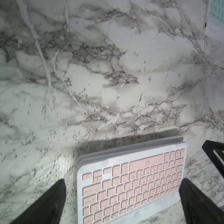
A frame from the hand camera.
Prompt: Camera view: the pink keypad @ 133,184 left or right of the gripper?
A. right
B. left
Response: A. right

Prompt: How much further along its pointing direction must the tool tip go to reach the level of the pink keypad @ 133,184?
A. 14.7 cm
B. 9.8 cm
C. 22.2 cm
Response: B. 9.8 cm

